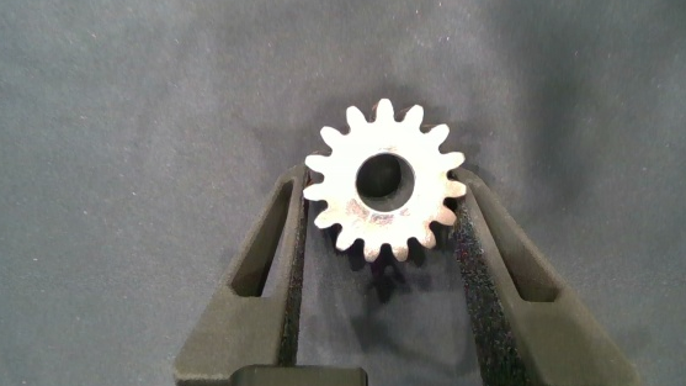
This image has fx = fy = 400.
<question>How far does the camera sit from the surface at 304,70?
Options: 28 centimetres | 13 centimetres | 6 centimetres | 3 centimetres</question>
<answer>13 centimetres</answer>
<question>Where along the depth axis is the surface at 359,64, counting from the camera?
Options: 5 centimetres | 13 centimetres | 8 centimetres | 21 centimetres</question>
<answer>13 centimetres</answer>
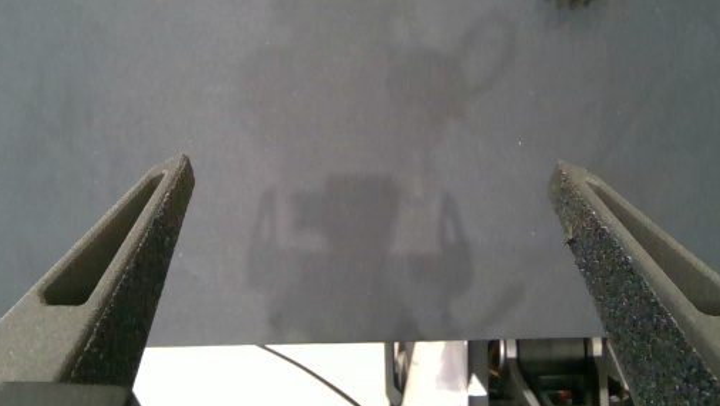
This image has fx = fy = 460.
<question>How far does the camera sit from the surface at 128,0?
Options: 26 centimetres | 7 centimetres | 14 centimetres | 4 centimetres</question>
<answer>26 centimetres</answer>
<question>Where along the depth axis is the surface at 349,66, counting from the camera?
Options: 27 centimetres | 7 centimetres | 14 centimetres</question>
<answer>27 centimetres</answer>
